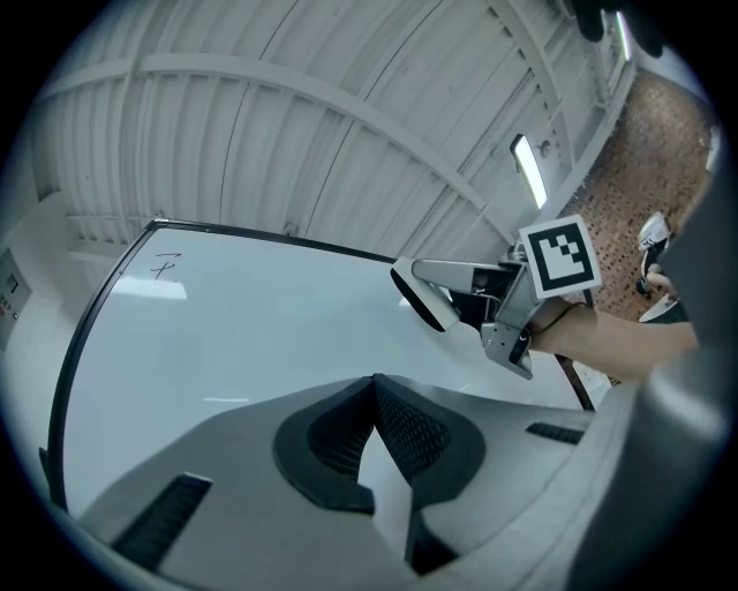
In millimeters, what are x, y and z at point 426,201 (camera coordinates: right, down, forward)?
(533, -897, 1516)

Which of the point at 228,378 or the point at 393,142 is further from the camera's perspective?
the point at 393,142

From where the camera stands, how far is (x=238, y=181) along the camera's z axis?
90.4 centimetres

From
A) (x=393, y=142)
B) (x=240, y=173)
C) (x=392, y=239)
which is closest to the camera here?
(x=240, y=173)

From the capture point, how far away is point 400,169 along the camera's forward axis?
1.222 meters

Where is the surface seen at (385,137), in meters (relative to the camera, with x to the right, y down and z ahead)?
(0.109, -1.126, 0.999)

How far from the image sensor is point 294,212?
1.236m

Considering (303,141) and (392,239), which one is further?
(392,239)

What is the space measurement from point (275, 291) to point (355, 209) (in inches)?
55.13

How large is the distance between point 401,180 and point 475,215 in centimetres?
111.5

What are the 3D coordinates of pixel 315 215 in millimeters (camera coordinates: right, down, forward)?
(-449, -647, 1311)

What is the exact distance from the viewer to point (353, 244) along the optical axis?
1.637m

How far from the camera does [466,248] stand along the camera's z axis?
6.961ft

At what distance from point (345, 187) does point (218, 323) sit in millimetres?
1388

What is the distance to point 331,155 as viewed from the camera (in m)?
1.010

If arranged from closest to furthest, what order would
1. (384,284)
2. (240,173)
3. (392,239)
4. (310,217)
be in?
(384,284) → (240,173) → (310,217) → (392,239)

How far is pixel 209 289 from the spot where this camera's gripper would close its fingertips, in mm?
185

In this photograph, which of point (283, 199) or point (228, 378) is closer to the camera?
point (228, 378)

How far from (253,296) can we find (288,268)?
0.205 feet

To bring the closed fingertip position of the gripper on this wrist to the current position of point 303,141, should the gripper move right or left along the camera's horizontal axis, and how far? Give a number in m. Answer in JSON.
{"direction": "left", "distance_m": 0.445}

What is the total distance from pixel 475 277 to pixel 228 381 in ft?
0.781

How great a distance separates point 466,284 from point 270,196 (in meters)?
1.424

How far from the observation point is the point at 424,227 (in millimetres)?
1760

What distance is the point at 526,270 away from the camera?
0.119m

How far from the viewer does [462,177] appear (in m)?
1.409

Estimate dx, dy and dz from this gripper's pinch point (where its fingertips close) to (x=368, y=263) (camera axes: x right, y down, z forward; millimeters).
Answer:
(-12, -107, 188)
